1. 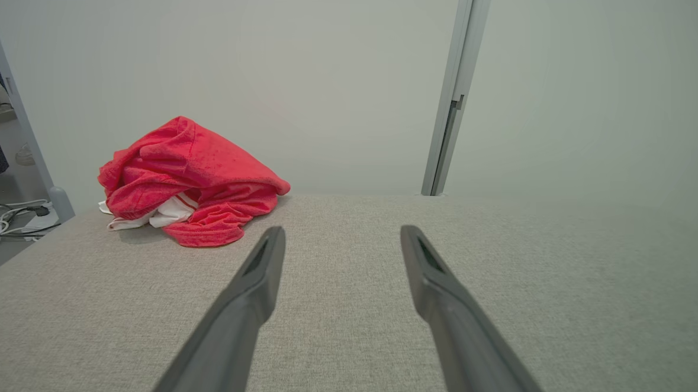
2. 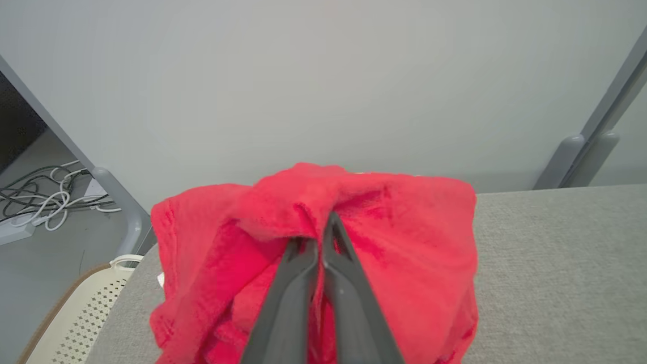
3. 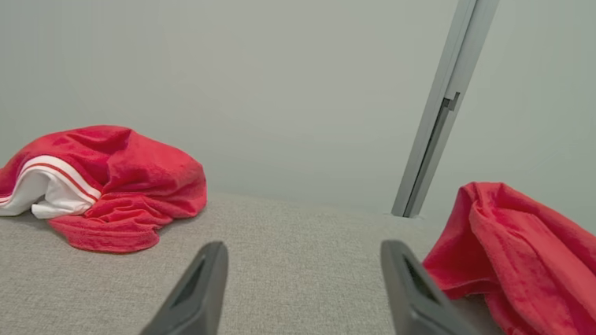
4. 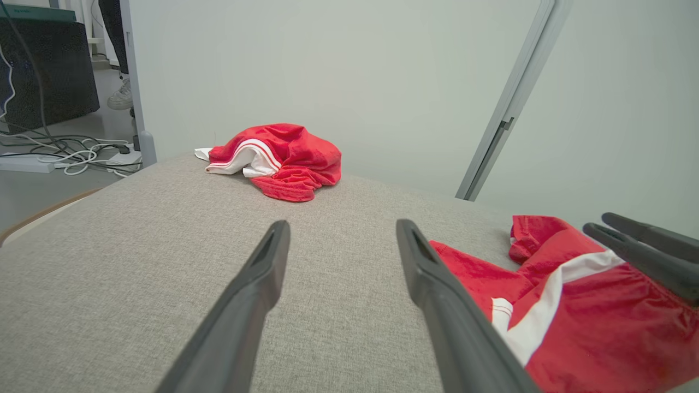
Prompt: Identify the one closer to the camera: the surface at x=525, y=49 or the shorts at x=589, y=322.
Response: Should be the shorts at x=589, y=322.

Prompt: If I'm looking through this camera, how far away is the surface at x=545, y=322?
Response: Its depth is about 22.6 centimetres.

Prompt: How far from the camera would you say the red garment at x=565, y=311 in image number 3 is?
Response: The red garment at x=565, y=311 in image number 3 sits about 22.8 centimetres away.

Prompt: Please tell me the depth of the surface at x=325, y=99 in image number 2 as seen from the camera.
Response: It's roughly 48.5 centimetres from the lens.

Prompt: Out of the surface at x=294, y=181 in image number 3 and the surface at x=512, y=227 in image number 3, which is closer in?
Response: The surface at x=512, y=227 in image number 3, by the look of it.

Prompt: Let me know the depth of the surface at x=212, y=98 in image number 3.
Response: Roughly 73.3 centimetres from the viewpoint.

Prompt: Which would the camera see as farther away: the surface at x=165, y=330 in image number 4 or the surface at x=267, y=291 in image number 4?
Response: Farther: the surface at x=165, y=330 in image number 4

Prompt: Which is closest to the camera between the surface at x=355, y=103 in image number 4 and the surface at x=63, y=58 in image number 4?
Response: Looks like the surface at x=355, y=103 in image number 4.

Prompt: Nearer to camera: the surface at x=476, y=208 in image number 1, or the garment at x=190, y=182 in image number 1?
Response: It's the garment at x=190, y=182 in image number 1.

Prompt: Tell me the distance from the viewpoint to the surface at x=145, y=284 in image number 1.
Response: It's 26.5 centimetres away.

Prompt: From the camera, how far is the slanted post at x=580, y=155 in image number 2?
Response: 54.3 centimetres, roughly.

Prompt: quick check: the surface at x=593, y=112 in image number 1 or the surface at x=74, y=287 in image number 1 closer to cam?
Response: The surface at x=74, y=287 in image number 1 is closer to the camera.

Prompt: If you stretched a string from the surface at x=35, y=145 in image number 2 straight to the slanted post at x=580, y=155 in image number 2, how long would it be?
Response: Straight line: 210.9 centimetres.

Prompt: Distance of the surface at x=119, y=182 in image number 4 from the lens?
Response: 36.9 centimetres, roughly.

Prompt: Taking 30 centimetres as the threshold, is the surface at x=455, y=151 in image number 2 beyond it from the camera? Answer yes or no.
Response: yes

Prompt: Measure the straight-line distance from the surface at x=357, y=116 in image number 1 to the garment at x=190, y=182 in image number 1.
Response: Roughly 47.6 centimetres in a straight line.

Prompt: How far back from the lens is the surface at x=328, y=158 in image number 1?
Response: Estimated at 76.0 centimetres.

